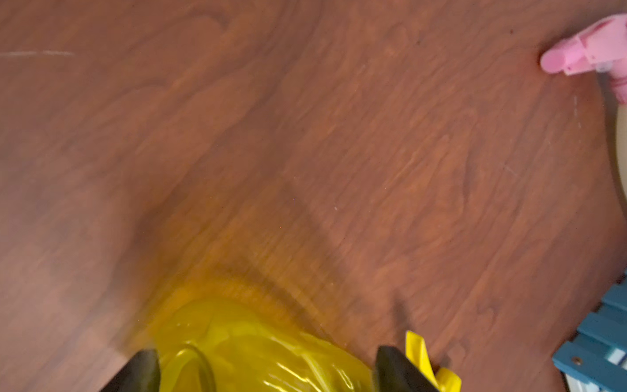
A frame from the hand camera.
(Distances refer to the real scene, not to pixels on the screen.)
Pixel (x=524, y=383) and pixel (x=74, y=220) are 33 centimeters apart.
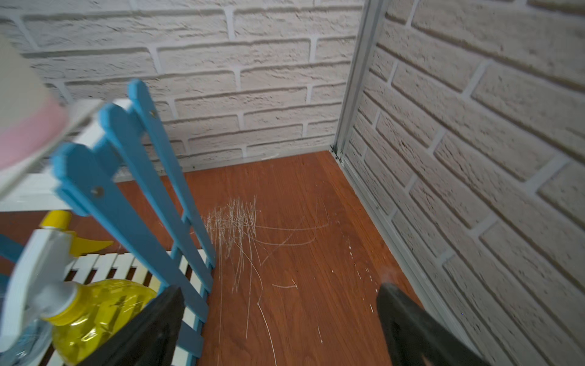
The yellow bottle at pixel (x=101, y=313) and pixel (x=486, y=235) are 46 centimeters apart.
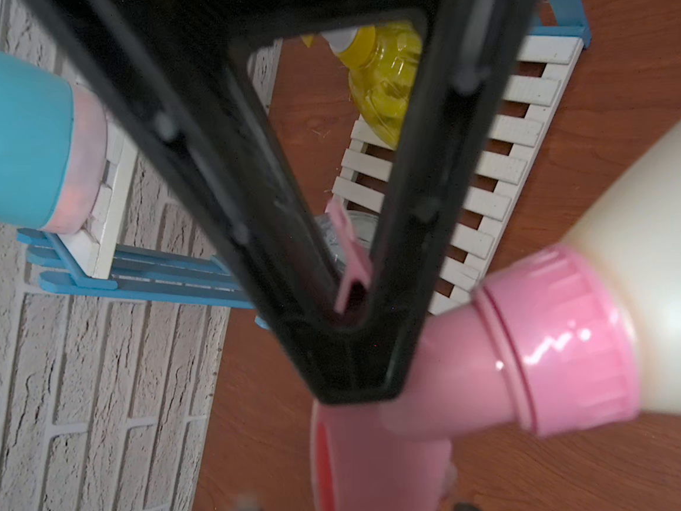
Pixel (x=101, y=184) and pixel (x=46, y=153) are 3 centimeters apart.
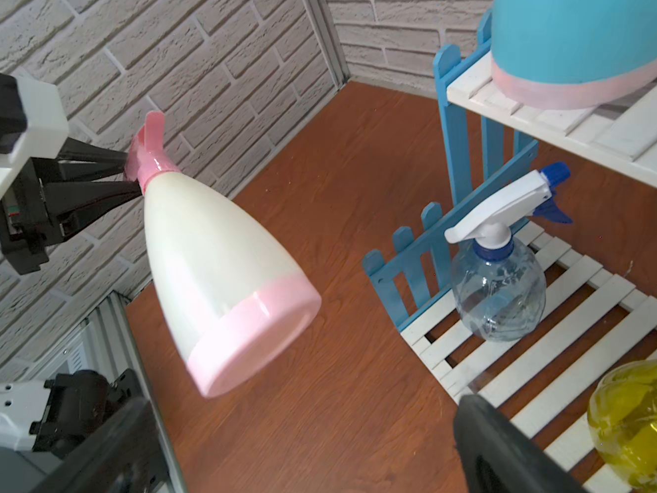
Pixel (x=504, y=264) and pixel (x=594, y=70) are 17 centimeters apart.
